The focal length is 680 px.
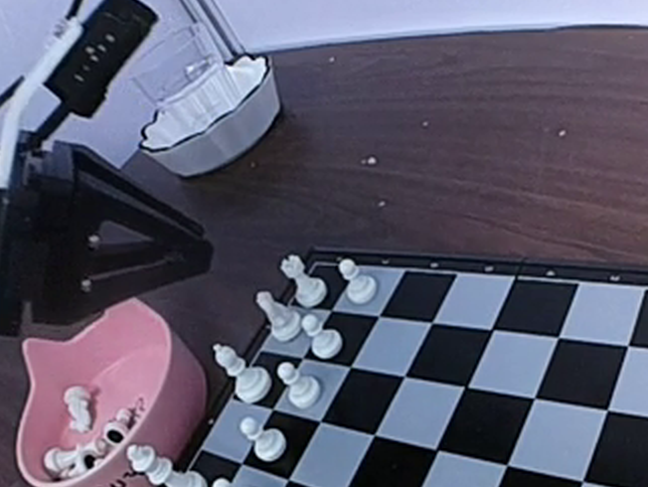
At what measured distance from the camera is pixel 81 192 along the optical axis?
27.7cm

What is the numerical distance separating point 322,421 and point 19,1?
61.4cm

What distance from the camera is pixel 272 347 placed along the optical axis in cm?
36.6

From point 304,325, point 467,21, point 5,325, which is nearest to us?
point 5,325

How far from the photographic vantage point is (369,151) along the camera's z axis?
1.628 feet

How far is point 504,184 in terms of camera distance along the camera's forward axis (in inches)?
15.63

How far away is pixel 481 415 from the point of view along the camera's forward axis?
0.269 m

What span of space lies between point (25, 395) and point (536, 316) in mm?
404

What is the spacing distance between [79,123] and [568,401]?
649 mm

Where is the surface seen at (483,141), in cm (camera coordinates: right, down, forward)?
(10.4, -6.8, 43.8)

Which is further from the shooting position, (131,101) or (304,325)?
(131,101)

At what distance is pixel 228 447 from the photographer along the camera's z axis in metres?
0.328

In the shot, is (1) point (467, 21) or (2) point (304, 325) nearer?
(2) point (304, 325)

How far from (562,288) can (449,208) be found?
120 millimetres

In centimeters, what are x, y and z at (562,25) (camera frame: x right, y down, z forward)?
(18.5, -17.9, 50.7)

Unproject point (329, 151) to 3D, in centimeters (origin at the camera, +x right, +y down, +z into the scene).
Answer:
(0.3, -7.0, 52.6)

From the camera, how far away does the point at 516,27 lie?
1.862 ft

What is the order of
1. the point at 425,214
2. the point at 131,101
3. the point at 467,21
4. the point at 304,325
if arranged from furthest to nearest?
the point at 131,101 > the point at 467,21 > the point at 425,214 > the point at 304,325

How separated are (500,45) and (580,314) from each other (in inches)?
12.42

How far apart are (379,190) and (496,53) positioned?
0.166m

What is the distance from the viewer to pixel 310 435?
0.307m

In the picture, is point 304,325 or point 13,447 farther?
point 13,447

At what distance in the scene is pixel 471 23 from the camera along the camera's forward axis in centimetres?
60.3
